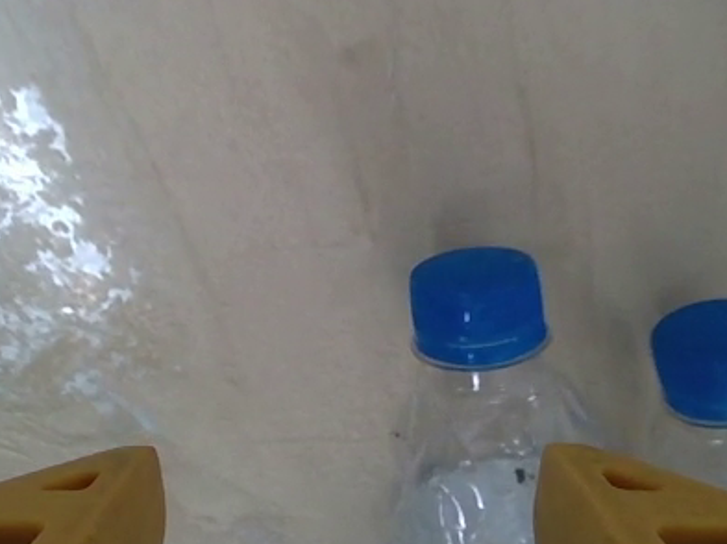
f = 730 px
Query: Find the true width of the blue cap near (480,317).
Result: 0.029 m
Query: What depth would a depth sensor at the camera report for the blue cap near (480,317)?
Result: Looks like 0.157 m.
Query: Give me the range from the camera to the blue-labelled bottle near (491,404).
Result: Estimated at 0.162 m.
